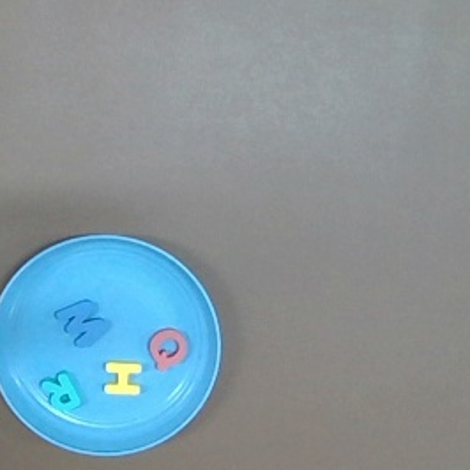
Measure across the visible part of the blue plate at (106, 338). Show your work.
Physical span ~ 19.4 cm
Edges: (105, 235), (105, 454)
Apparent span = 454 - 235 = 219 px
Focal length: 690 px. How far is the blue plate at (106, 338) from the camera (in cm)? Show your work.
Distance from the camera = focal length * physical span / apparent span = 690 * 19.4 / 219 = 61.1 cm
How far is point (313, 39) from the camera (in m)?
0.56
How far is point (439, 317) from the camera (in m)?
0.60
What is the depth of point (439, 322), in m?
0.60
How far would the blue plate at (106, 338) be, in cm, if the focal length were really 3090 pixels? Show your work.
Distance from the camera = focal length * physical span / apparent span = 3090 * 19.4 / 219 = 273.7 cm
